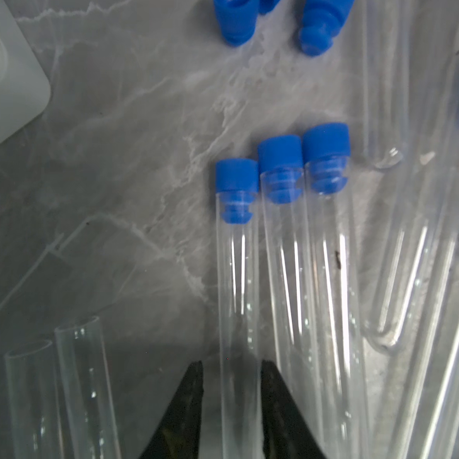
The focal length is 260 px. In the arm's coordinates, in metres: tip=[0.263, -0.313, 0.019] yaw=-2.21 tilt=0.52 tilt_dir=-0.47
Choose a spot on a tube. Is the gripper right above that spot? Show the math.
Tube: at (236, 181)
Where the gripper would land: (239, 366)
Error right in the image ≈ 0.000 m
Error up in the image ≈ 0.066 m
Image right, in the arm's axes = (cos(yaw), sin(yaw)) = (cos(-2.21), sin(-2.21)) = (-0.597, -0.803)
Image up, in the arm's axes = (-sin(yaw), cos(yaw)) = (0.803, -0.597)
Move = error right · image right + error up · image up = 0.000 · (-0.597, -0.803) + 0.066 · (0.803, -0.597) = (0.053, -0.039) m
Target = tip + move = (0.263, -0.313) + (0.053, -0.039) = (0.316, -0.352) m
Length of the move = √(0.053² + (-0.039)²) = 0.066 m
Lined up (within 0.02 m)? 0.066 ≥ 0.02, so no
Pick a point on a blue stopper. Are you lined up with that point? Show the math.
Blue stopper: at (238, 17)
Where the gripper would land: (239, 366)
Error right in the image ≈ 0.002 m
Error up in the image ≈ 0.118 m
Image right, in the arm's axes = (cos(yaw), sin(yaw)) = (cos(-2.21), sin(-2.21)) = (-0.597, -0.803)
Image up, in the arm's axes = (-sin(yaw), cos(yaw)) = (0.803, -0.597)
Move = error right · image right + error up · image up = 0.002 · (-0.597, -0.803) + 0.118 · (0.803, -0.597) = (0.094, -0.072) m
Target = tip + move = (0.263, -0.313) + (0.094, -0.072) = (0.357, -0.385) m
Length of the move = √(0.094² + (-0.072)²) = 0.118 m
Lined up (within 0.02 m)? 0.118 ≥ 0.02, so no
